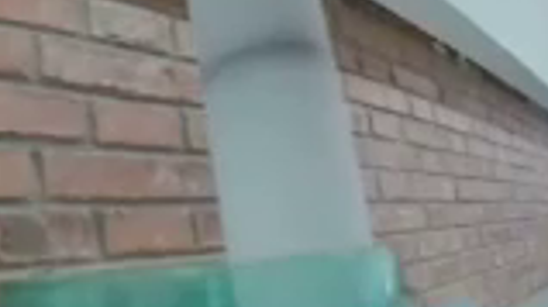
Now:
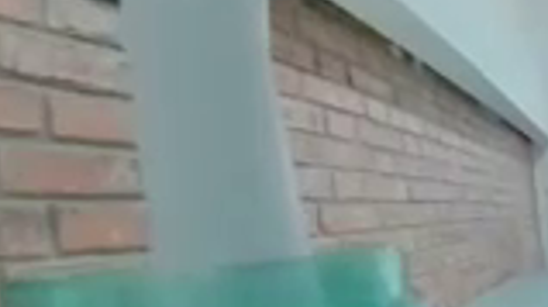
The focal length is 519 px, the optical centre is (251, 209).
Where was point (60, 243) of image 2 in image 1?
[106, 246]
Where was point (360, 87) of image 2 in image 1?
[404, 86]
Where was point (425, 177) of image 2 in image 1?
[472, 176]
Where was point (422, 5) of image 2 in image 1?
[465, 3]
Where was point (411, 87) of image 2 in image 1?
[457, 85]
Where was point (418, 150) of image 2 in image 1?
[465, 148]
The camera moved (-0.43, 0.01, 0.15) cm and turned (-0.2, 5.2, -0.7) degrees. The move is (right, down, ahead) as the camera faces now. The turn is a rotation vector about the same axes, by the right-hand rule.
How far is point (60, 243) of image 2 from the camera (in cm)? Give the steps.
Same point in image 1: (106, 246)
Lens distortion: too large to triangulate
Estimated depth: about 48.3 cm
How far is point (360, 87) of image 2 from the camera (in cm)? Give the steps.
Same point in image 1: (404, 86)
Lens distortion: small
Without the rotation = (404, 86) rotated by (0.2, -5.2, 0.7) degrees = (356, 88)
Parallax in x = 356 - 360 = -4 px, too small to triangulate
Estimated depth: about 105.2 cm
